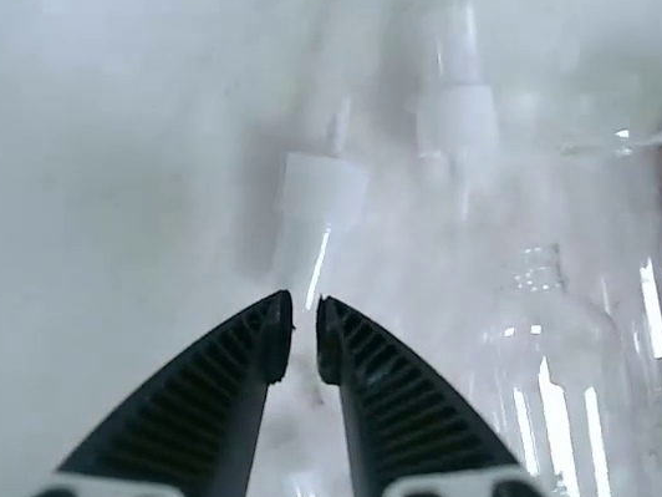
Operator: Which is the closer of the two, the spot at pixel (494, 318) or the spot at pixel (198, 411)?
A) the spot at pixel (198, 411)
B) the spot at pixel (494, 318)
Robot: A)
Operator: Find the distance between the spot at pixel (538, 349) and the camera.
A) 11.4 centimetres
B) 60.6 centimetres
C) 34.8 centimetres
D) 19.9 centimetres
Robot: D)
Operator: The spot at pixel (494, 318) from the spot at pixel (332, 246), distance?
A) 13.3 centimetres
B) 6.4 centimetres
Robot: B)
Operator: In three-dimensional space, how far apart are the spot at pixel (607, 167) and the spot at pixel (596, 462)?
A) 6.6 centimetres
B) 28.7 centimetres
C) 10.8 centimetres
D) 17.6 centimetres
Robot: C)
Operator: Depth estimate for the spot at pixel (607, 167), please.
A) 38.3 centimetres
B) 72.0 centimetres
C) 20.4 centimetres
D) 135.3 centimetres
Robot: C)
